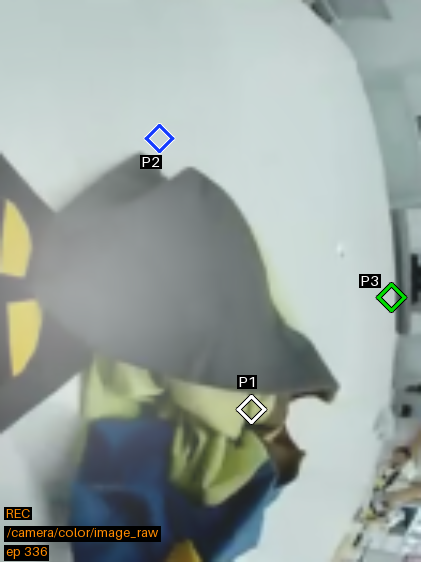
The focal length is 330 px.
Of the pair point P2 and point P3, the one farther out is point P3.
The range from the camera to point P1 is 7.9 inches.
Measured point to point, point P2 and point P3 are 36.6 inches apart.
